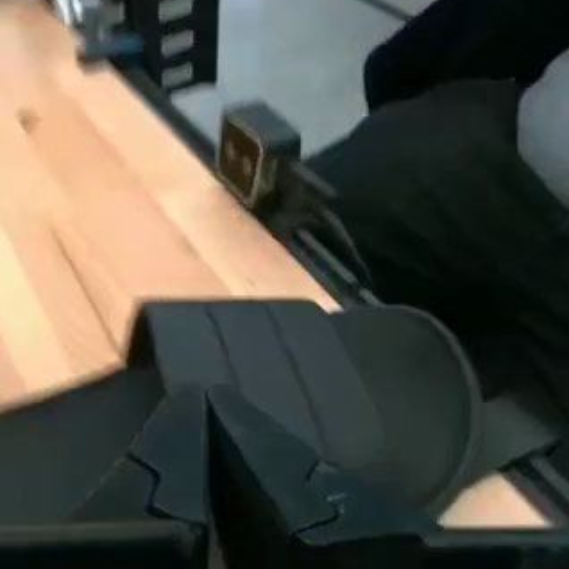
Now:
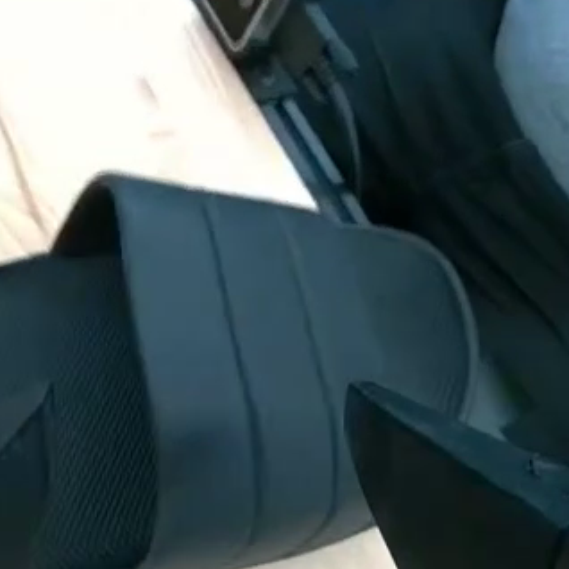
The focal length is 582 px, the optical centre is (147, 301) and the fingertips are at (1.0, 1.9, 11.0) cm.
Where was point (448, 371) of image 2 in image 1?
[450, 402]
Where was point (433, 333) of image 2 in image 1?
[431, 374]
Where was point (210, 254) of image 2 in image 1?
[215, 339]
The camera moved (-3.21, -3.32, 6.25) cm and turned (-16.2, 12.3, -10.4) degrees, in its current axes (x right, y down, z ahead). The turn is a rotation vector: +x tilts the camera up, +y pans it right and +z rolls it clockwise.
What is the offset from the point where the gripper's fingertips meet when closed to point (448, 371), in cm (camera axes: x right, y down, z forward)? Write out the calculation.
Same point in image 1: (450, 402)
Lens distortion: small
Without the rotation = (450, 402) rotated by (16.2, -12.3, 10.4) degrees = (295, 272)
Shift in x = 295 - 448 = -153 px
Pixels from centre = 295 - 147 = 148 px
Depth = (focal length * move right - pixels from centre * move ahead) / shift = (582 * (-3.21) - 148 * 6.25) / (-153) = (-1868.22 - 925) / (-153) = -2793.22 / (-153) = 18.3 cm
Right of the camera = (x - centre x) * depth / focal length = (448 - 147) * 18.3 / 582 = 9.5 cm
Down from the camera = (y - centre y) * depth / focal length = (371 - 301) * 18.3 / 582 = 2.2 cm
From the fingertips = (right, down, depth) - fingertips = (9.5, 2.2, 18.3) - (1.0, 1.9, 11.0) = (8.5, 0.3, 7.3) cm
Between the fingers? no
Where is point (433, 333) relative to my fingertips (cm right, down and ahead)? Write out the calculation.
Same point in image 1: (431, 374)
Lens distortion: small
Without the rotation = (431, 374) rotated by (16.2, -12.3, 10.4) degrees = (286, 245)
Shift in x = 286 - 433 = -147 px
Pixels from centre = 286 - 147 = 139 px
Depth = (focal length * move right - pixels from centre * move ahead) / shift = (582 * (-3.21) - 139 * 6.25) / (-147) = (-1868.22 - 868.75) / (-147) = -2736.97 / (-147) = 18.6 cm
Right of the camera = (x - centre x) * depth / focal length = (433 - 147) * 18.6 / 582 = 9.1 cm
Down from the camera = (y - centre y) * depth / focal length = (333 - 301) * 18.6 / 582 = 1.0 cm
From the fingertips = (right, down, depth) - fingertips = (9.1, 1.0, 18.6) - (1.0, 1.9, 11.0) = (8.1, -0.9, 7.6) cm
Between the fingers? no
